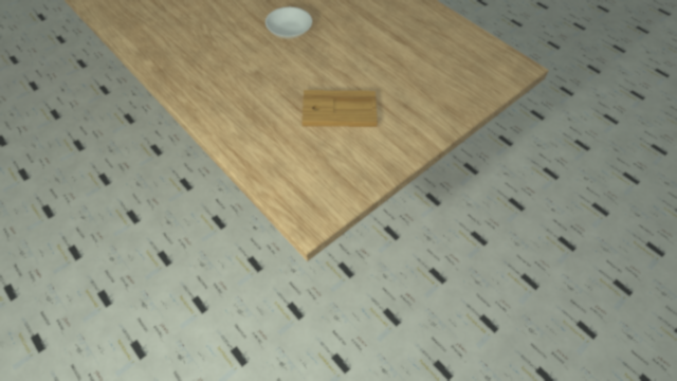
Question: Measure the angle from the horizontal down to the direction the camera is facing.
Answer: 55 deg

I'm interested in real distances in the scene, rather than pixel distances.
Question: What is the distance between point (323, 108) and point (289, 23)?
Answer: 296 mm

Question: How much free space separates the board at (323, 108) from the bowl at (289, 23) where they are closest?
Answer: 162 mm

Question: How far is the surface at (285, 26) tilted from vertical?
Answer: 88 deg

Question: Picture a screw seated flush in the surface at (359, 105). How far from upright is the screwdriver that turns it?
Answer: 3 deg

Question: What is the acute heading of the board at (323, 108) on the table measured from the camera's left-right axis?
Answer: 0 deg

